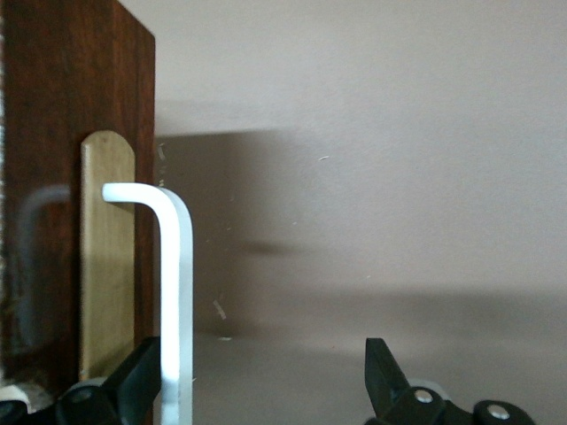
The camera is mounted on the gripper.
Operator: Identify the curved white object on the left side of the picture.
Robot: It is a handle.
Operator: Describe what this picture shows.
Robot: A dark brown wooden panel with a curved white handle on a light wood plate stands in front of a plain pale wall, with black gripper fingers at the bottom of the view.
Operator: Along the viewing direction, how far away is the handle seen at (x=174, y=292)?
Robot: approx. 13.3 cm
